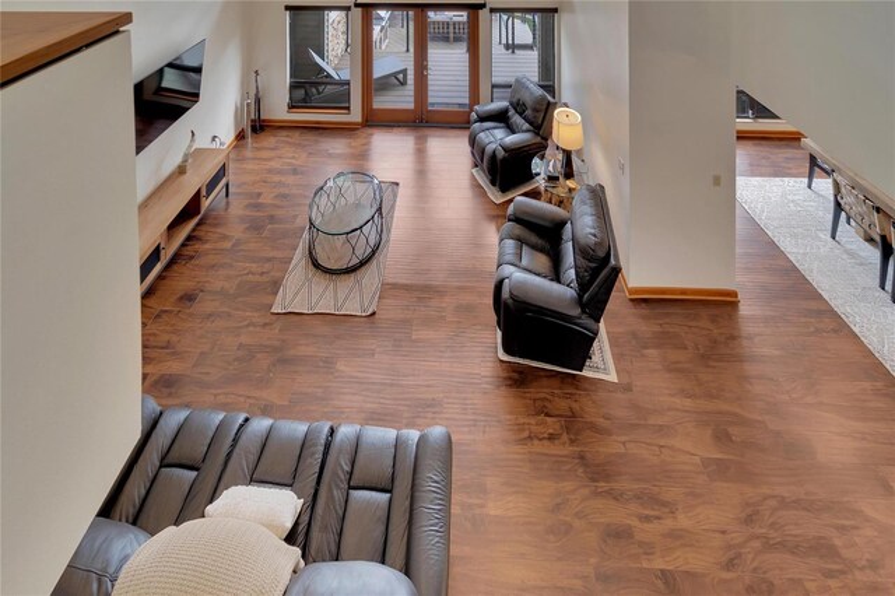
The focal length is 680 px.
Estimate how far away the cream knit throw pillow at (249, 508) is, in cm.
255.1
